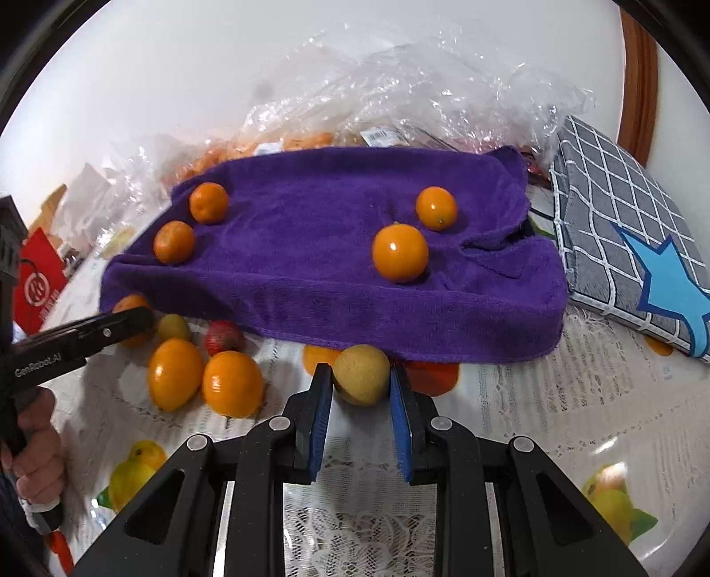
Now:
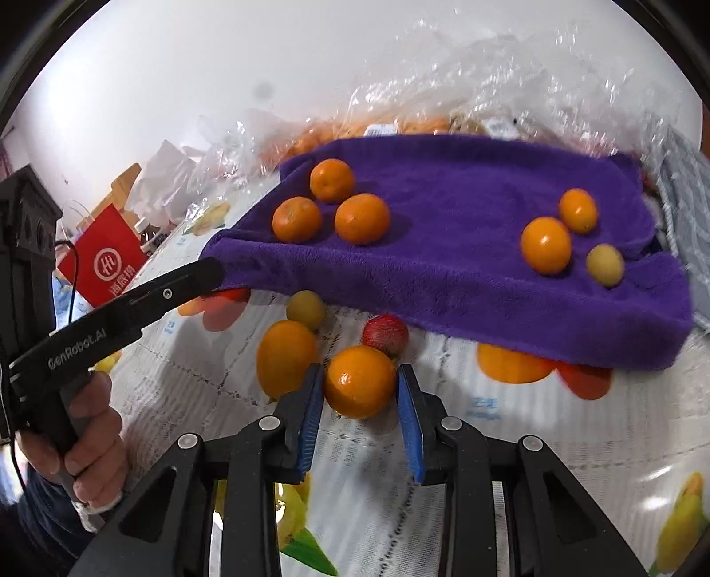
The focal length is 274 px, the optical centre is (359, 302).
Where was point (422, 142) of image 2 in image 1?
[298, 158]
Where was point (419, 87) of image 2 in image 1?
[310, 103]
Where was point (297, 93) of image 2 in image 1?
[203, 114]
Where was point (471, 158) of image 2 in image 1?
[342, 169]
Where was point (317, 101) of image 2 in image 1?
[221, 122]
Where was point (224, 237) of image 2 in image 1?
[116, 262]
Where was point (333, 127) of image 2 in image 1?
[228, 147]
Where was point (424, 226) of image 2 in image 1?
[278, 239]
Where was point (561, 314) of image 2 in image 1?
[369, 311]
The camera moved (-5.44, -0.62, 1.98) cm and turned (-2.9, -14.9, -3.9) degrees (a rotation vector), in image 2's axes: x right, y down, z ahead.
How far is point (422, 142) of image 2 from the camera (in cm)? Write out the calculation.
Same point in image 1: (298, 158)
Lens distortion: too large to triangulate
Depth ≈ 25.4 cm
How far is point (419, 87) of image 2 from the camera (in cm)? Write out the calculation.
Same point in image 1: (310, 103)
Lens distortion: too large to triangulate
Depth ≈ 29.1 cm
